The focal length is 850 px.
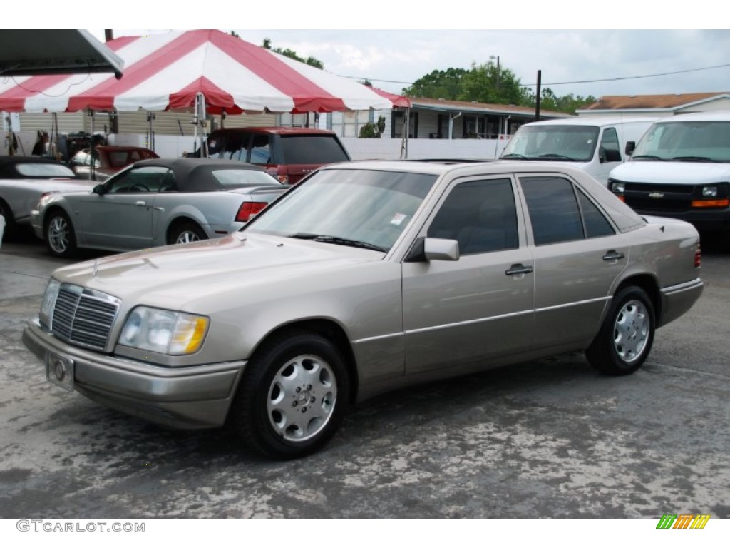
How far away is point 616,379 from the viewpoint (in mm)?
5945

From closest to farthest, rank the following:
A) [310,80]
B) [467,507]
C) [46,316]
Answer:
1. [467,507]
2. [46,316]
3. [310,80]

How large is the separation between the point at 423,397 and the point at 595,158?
10.0 metres

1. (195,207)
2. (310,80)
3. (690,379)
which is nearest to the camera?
(690,379)

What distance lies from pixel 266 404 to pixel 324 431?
40 cm

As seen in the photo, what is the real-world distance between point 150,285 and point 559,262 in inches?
103

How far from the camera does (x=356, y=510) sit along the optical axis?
12.4ft

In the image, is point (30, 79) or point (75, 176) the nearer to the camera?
point (75, 176)

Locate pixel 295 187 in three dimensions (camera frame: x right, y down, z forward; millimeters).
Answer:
(-481, -599, 5848)

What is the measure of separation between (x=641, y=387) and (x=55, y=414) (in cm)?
381

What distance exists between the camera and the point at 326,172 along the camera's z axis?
19.0 ft

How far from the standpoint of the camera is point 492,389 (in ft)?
18.6

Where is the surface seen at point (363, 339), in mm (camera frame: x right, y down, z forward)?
(-6, 345, 4477)

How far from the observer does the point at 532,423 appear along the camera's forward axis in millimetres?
4988

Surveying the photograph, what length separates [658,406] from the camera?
536cm

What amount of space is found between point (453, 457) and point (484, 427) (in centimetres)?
52

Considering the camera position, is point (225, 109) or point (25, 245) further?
point (225, 109)

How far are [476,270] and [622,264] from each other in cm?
140

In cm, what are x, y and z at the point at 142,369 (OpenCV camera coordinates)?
(-104, 45, 397)

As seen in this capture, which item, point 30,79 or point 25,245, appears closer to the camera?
point 25,245

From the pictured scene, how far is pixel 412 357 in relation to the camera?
4707mm

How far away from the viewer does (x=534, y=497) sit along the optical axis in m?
3.93

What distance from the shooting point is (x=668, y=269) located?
20.3ft
